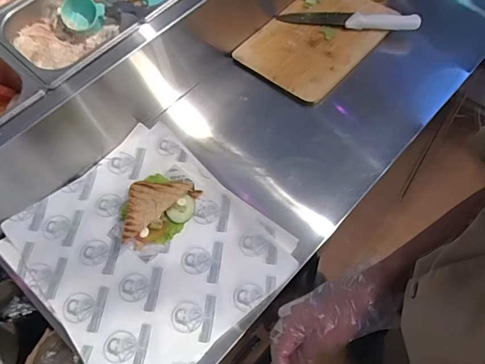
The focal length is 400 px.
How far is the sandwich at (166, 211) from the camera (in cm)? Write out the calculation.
Endpoints: (121, 211), (195, 211)
Real span ≈ 11.0 cm
Span in the image = 195 - 121 = 74 px
Depth = focal length · real span / span in the image = 400 · 11.0 / 74 = 59.5 cm
